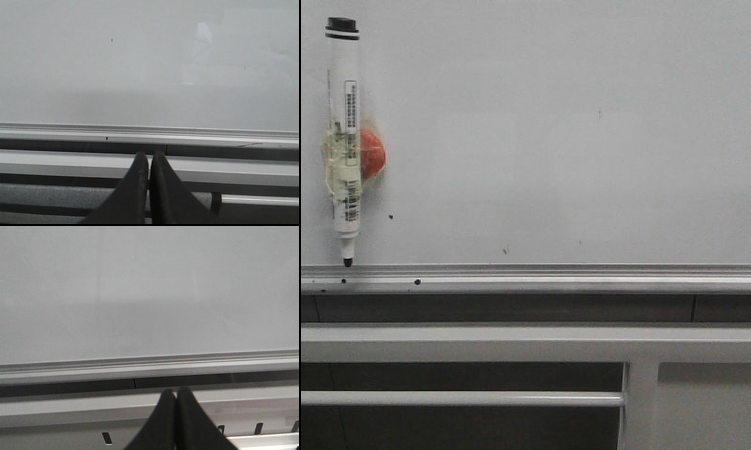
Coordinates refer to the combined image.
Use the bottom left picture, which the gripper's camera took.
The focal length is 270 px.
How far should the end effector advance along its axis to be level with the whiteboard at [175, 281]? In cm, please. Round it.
approx. 14 centimeters
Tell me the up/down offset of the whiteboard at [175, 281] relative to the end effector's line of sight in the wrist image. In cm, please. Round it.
3 centimeters up
